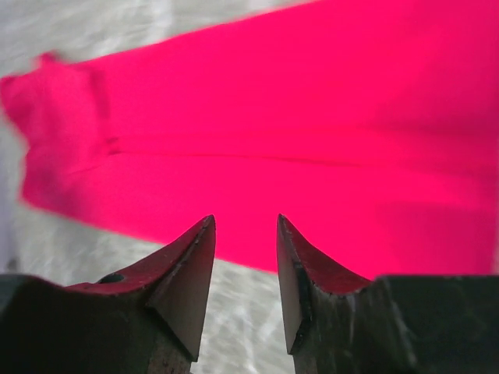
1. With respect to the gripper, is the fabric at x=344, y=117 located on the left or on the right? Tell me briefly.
Right, I think.
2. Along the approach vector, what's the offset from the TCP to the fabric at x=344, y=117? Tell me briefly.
The fabric at x=344, y=117 is 114 millimetres ahead.
